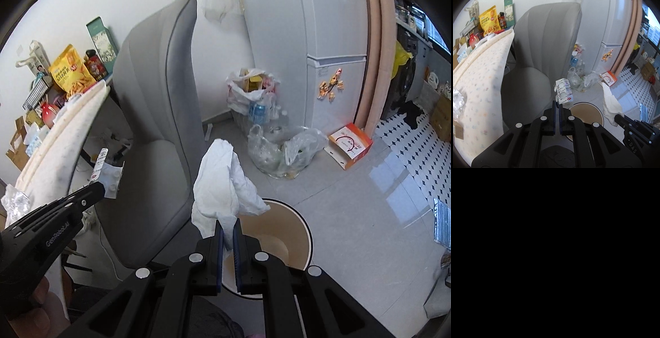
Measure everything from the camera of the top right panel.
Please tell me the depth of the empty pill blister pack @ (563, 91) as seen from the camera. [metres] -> Approximately 0.119 m
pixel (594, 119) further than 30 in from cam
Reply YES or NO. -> NO
